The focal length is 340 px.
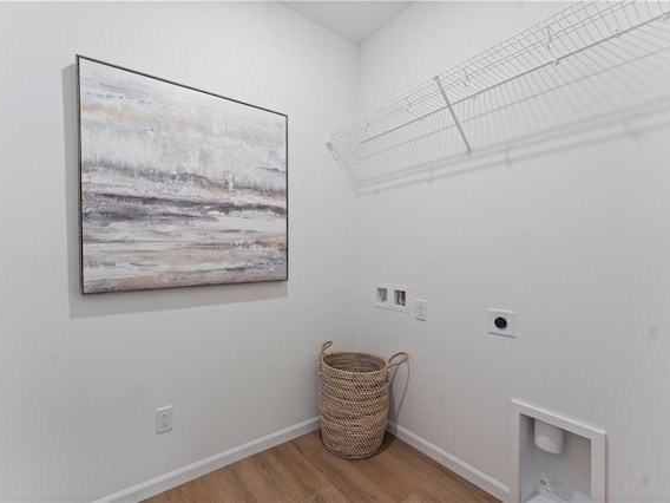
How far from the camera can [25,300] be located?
1.21 meters

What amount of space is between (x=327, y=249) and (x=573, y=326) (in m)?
1.27

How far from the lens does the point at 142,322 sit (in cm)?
147

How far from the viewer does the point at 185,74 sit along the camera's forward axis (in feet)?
5.15

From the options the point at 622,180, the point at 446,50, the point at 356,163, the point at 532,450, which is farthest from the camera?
the point at 356,163

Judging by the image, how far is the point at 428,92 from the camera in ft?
5.84

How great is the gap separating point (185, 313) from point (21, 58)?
3.75ft

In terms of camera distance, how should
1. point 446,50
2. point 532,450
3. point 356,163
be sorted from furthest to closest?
1. point 356,163
2. point 446,50
3. point 532,450

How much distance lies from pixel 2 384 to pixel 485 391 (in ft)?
6.31

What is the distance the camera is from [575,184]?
1.33m

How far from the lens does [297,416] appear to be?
200 centimetres

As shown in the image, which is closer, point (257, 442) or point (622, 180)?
point (622, 180)

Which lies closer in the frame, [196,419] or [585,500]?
[585,500]

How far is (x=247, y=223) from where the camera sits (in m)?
1.74

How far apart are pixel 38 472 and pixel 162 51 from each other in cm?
178

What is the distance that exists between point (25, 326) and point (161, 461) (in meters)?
0.82

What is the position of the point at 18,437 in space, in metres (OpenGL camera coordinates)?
(-1.17, -0.68, -1.22)

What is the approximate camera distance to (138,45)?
145 cm

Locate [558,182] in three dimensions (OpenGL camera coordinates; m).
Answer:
(0.87, 0.27, -1.37)

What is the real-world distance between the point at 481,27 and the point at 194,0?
135 cm

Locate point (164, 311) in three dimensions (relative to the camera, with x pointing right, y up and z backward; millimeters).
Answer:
(-770, -269, -1522)

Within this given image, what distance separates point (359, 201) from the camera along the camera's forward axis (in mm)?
2249

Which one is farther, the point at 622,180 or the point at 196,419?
the point at 196,419
